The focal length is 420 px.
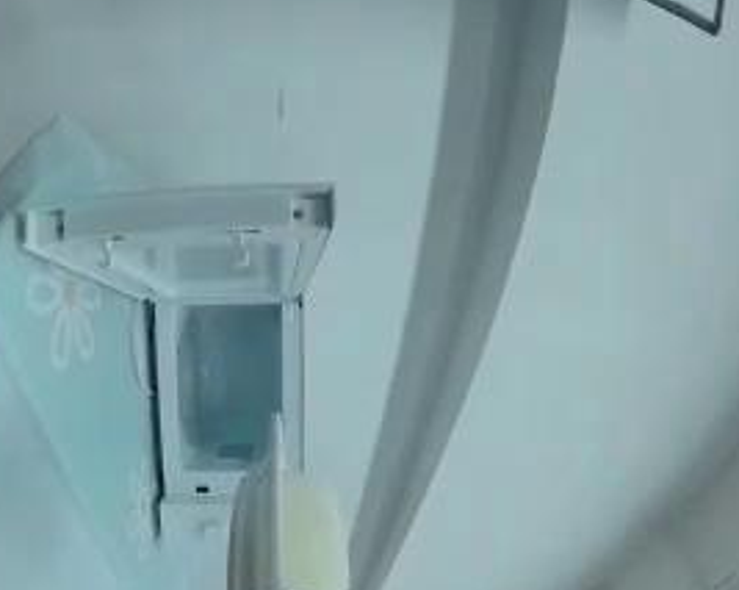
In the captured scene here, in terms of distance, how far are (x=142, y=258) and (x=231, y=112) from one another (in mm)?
581

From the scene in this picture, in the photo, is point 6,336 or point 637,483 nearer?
point 6,336

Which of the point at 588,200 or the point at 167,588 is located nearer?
the point at 167,588

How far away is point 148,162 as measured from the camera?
32.27 inches

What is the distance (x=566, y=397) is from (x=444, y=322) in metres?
0.445

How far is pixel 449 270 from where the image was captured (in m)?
1.121

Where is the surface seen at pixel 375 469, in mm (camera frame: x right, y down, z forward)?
(37, 637, 1464)

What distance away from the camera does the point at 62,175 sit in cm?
36.2

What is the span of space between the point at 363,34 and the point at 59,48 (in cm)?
59.4

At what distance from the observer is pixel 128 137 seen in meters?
0.786

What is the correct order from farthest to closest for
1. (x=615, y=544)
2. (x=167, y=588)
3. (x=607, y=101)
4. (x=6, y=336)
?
1. (x=615, y=544)
2. (x=607, y=101)
3. (x=167, y=588)
4. (x=6, y=336)

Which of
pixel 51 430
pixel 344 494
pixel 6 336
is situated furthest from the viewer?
pixel 344 494

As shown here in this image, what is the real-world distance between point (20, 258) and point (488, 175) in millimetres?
961

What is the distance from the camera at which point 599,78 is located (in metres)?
0.801

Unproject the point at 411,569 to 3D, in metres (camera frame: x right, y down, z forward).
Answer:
(0.235, 1.198, 1.626)

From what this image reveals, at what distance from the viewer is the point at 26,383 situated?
26.0cm

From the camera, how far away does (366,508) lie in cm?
158.4

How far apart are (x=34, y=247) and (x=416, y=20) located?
32.91 inches

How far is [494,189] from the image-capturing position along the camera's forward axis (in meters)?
1.027

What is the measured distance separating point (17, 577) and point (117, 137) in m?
0.846

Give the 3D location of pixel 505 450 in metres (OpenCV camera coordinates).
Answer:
(0.455, 0.481, 1.299)

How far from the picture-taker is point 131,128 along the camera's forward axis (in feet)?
2.560

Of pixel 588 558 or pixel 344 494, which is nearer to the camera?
pixel 344 494
